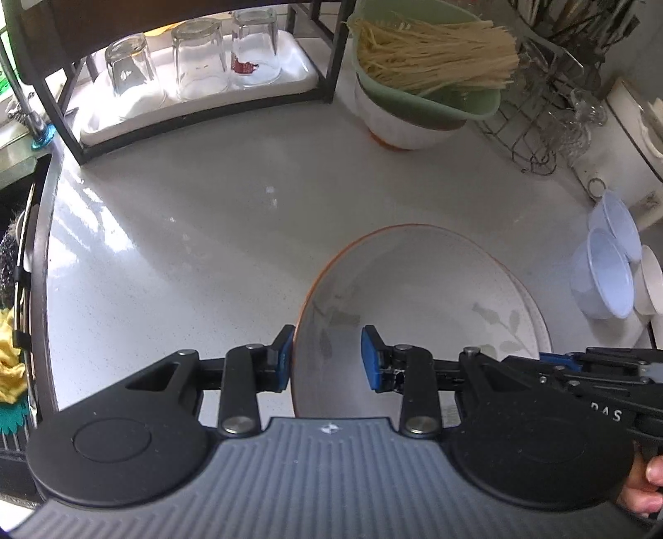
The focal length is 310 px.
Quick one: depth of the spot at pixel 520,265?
Approximately 28.5cm
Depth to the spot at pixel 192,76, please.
Approximately 28.3cm
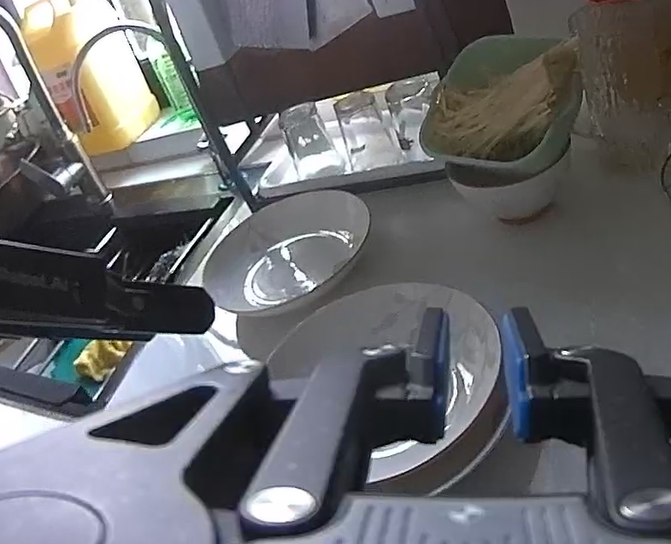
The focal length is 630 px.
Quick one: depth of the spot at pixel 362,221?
Approximately 61.7cm
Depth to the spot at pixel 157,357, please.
Approximately 62.4cm
